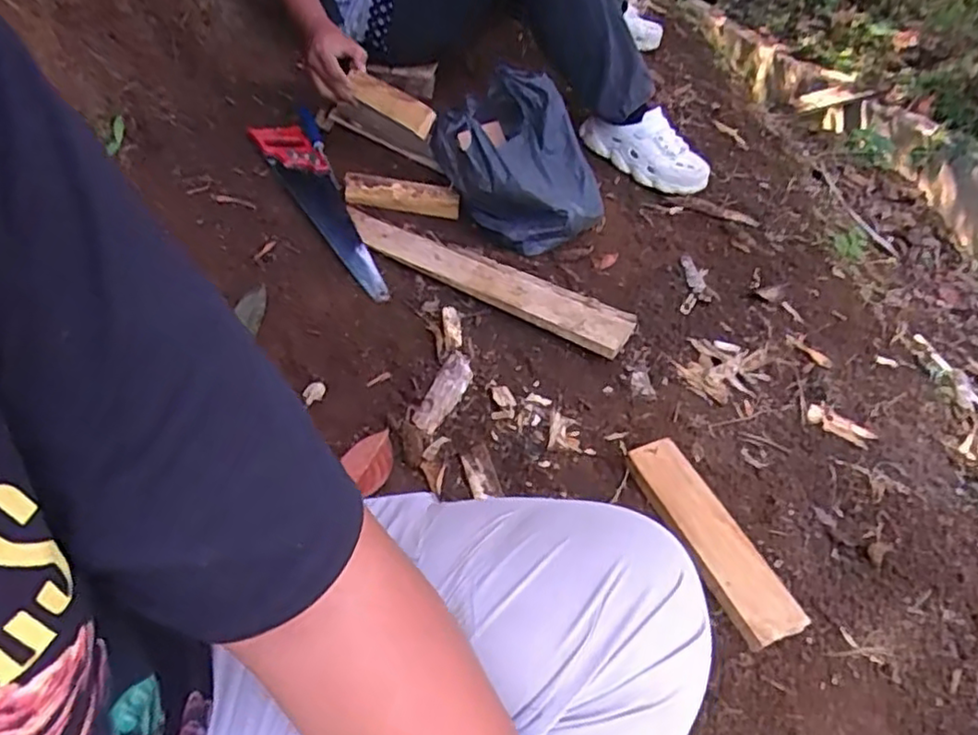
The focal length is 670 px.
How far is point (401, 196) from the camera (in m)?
1.138
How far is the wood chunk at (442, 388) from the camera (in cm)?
85.4
